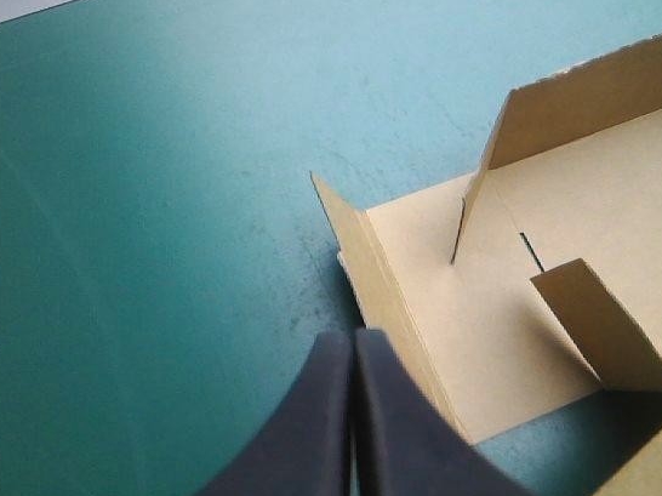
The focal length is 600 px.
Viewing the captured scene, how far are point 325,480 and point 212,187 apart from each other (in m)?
0.423

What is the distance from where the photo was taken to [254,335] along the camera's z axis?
16.83 inches

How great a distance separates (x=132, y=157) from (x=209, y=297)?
141 millimetres

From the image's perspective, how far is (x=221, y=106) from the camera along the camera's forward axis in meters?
0.506

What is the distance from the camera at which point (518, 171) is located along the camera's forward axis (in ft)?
1.481

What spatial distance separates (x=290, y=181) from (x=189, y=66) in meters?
0.150

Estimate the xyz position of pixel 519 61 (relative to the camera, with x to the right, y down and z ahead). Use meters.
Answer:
(0.163, -0.162, 0.509)

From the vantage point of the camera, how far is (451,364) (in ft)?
1.313

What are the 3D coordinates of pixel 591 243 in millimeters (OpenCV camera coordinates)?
(185, -4, 424)

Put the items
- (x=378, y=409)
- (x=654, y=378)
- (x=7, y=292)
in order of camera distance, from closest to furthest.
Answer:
(x=378, y=409), (x=654, y=378), (x=7, y=292)

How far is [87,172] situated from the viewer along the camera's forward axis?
48.8cm

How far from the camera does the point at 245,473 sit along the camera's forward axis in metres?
0.073

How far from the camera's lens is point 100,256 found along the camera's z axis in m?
0.458

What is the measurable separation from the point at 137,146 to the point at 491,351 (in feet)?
1.050

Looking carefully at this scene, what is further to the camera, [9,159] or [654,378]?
[9,159]

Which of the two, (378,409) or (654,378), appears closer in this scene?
(378,409)

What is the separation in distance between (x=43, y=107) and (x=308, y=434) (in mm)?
517

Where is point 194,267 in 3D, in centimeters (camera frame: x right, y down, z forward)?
(-10.1, 1.4, 45.0)

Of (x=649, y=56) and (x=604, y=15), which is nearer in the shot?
(x=649, y=56)

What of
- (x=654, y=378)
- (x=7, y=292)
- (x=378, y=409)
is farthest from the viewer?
(x=7, y=292)

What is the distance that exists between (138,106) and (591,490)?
442 millimetres

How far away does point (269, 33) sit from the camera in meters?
0.535

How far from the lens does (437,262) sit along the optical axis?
429mm
